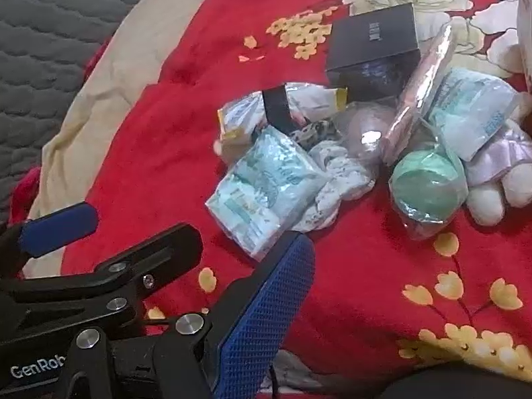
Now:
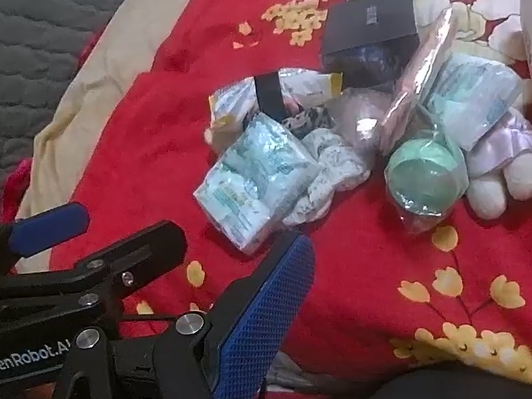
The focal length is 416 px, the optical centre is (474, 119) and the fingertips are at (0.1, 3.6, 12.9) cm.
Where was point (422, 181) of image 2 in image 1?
[425, 191]
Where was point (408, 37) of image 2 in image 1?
[409, 53]
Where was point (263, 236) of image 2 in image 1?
[273, 243]
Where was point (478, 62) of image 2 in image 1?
[476, 77]
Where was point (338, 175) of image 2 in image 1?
[344, 185]
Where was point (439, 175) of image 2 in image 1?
[441, 185]
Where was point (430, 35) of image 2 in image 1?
[431, 50]
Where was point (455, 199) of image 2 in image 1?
[455, 207]
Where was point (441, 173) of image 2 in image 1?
[442, 183]
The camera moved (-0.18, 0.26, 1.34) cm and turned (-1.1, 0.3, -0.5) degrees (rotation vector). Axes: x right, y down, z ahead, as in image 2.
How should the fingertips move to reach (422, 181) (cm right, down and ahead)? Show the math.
Same point in image 1: (425, 191)
Lens distortion: small
Corrected for the turn = (425, 191) rotated by (1.1, -0.3, 0.5) degrees = (422, 182)
Shift in y = 182 - 181 = 1 px, too small to triangulate
Depth ≈ 22.0 cm
Right of the camera = (x - centre x) * depth / focal length = (422 - 474) * 22.0 / 416 = -2.8 cm
Down from the camera = (y - centre y) * depth / focal length = (181 - 119) * 22.0 / 416 = 3.3 cm
Offset = (right, down, depth) - fingertips = (-2.8, 3.3, 22.0) - (0.1, 3.6, 12.9) = (-2.9, -0.3, 9.1) cm
Between the fingers? no
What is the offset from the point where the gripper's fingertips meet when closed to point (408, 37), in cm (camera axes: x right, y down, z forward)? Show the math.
Same point in image 1: (409, 53)
Lens distortion: small
Corrected for the turn = (409, 53) rotated by (1.1, -0.3, 0.5) degrees = (407, 44)
Shift in y = 44 - 37 = 7 px, too small to triangulate
Depth ≈ 28.5 cm
Right of the camera ≈ -4.7 cm
Down from the camera ≈ -5.7 cm
Offset = (right, down, depth) - fingertips = (-4.7, -5.7, 28.5) - (0.1, 3.6, 12.9) = (-4.8, -9.3, 15.6) cm
Between the fingers? no
